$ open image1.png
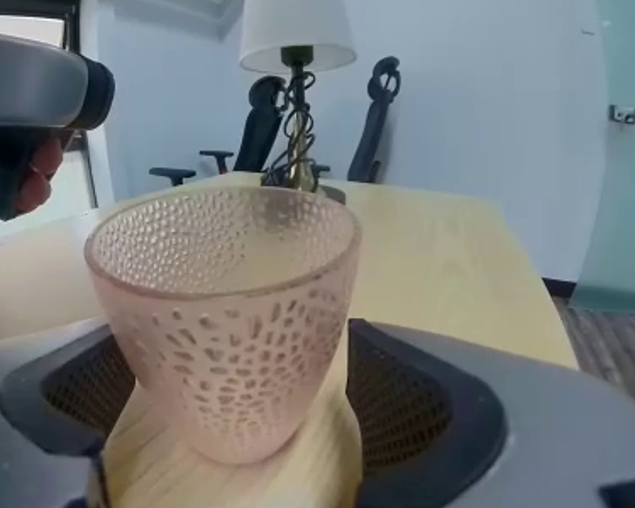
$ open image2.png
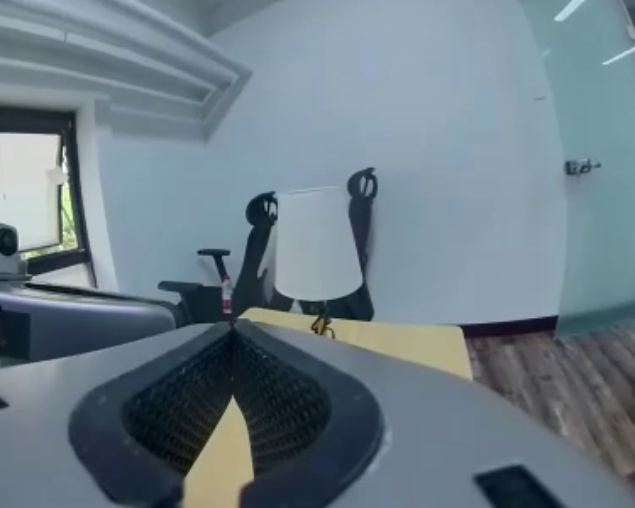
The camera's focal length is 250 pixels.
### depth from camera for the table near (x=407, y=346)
about 614 mm

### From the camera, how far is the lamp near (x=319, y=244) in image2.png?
about 411 mm

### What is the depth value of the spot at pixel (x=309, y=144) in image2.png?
about 1563 mm

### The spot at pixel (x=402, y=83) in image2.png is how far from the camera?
about 1315 mm

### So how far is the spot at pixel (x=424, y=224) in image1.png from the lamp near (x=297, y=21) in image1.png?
about 286 mm

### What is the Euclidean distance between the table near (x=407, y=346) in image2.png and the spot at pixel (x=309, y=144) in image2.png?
about 1332 mm

